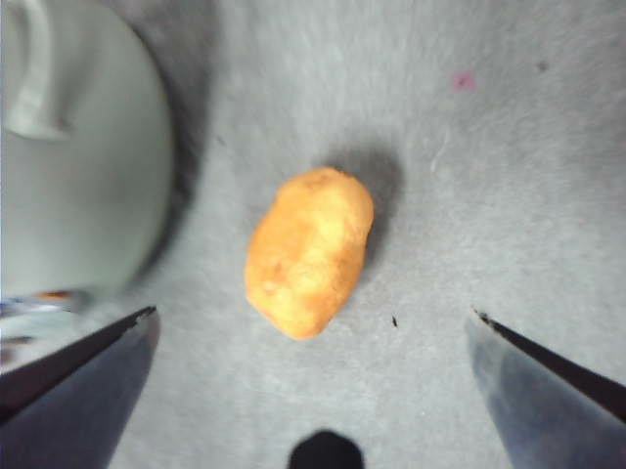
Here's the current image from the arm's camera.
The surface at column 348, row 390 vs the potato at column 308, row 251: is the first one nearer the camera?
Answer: no
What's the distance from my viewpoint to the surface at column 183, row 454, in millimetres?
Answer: The camera is 328 mm from the surface at column 183, row 454.
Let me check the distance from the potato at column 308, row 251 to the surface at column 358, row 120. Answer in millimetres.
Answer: roughly 91 mm
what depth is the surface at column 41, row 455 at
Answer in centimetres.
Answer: Looks like 8.0 cm.
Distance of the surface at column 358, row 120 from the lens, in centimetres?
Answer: I'd estimate 25.8 cm.
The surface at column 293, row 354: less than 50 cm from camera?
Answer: yes
